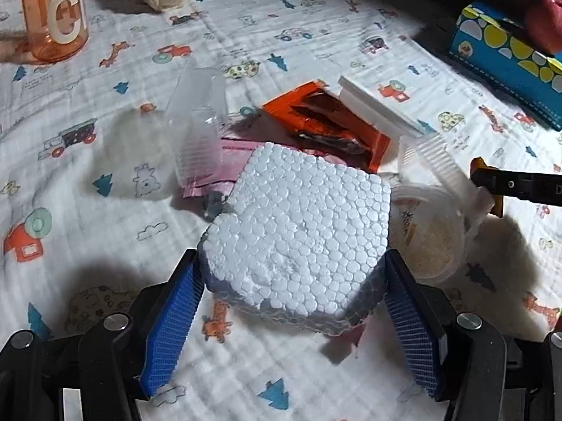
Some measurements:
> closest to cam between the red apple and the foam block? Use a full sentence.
Looking at the red apple and the foam block, what sits nearer the lens is the foam block.
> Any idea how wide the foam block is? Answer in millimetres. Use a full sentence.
In reality, the foam block is 58mm wide.
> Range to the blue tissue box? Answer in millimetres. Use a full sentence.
Along the camera's viewing axis, the blue tissue box is 366mm out.
